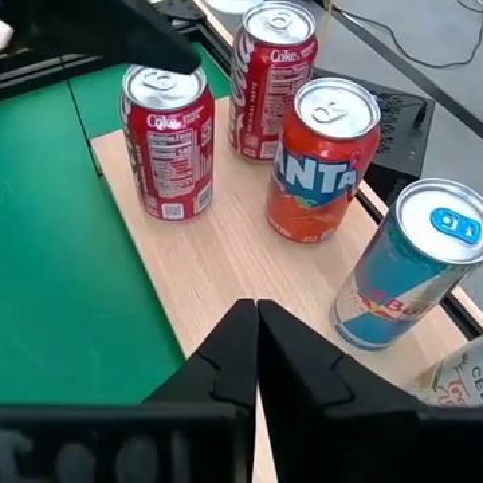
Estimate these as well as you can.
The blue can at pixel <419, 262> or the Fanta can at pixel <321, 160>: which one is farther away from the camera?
That would be the Fanta can.

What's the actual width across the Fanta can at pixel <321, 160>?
6.0 cm

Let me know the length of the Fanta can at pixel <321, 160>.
Roughly 12.8 cm.

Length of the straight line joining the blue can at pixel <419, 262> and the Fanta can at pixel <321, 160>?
About 9.0 cm apart.

